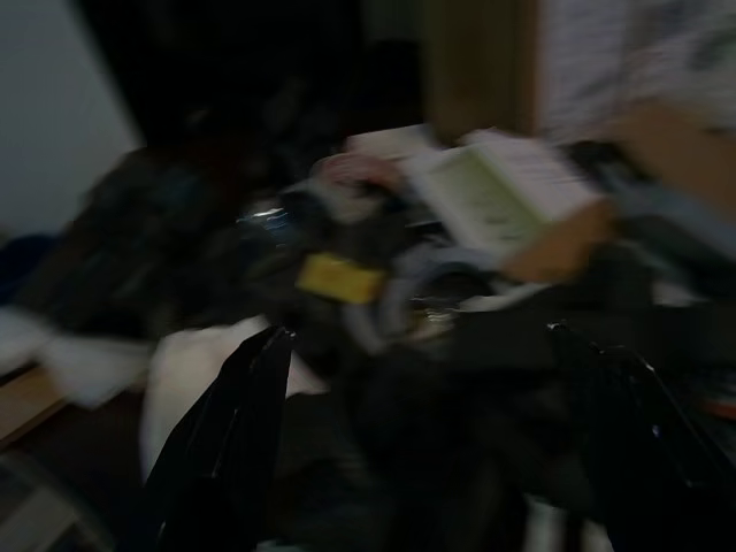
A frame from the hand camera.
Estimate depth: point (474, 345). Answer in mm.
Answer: 183
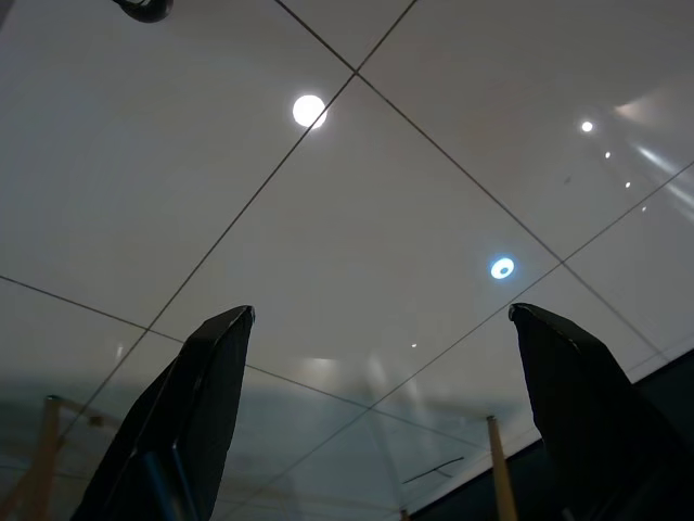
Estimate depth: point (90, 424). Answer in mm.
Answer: 964
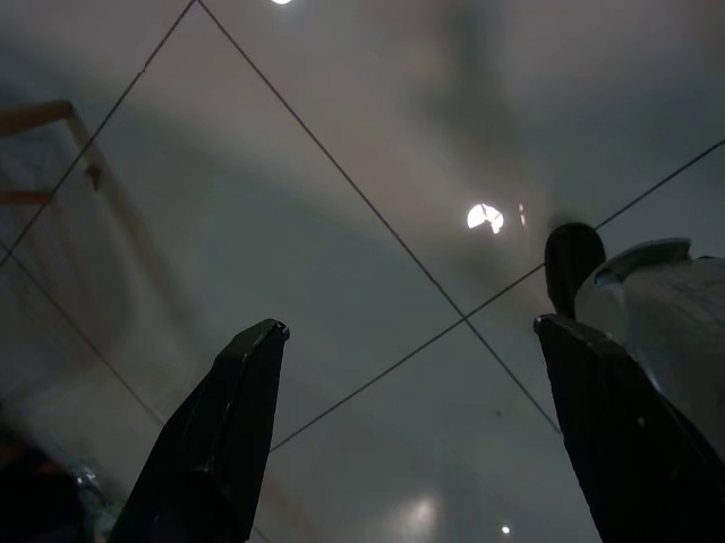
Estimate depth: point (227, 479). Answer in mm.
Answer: 71
